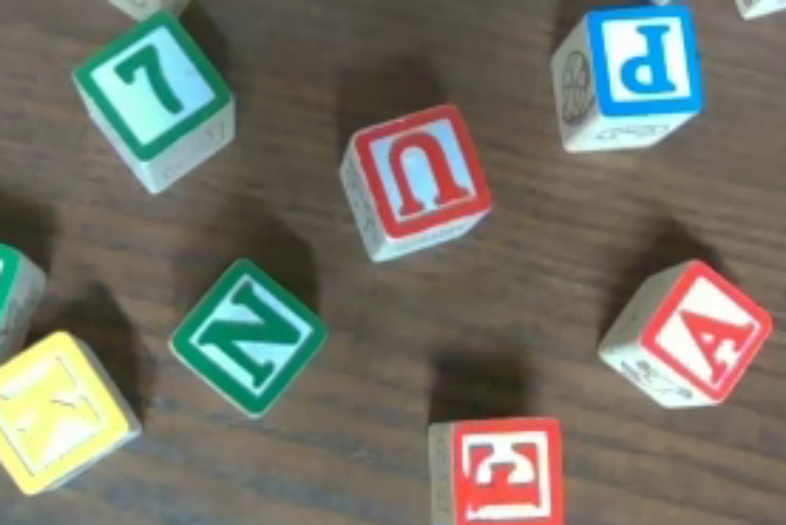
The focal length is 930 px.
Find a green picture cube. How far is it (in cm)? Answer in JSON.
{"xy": [251, 336], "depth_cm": 23.0}
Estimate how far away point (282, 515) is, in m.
0.26
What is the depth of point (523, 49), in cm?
27.5
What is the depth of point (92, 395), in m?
0.23
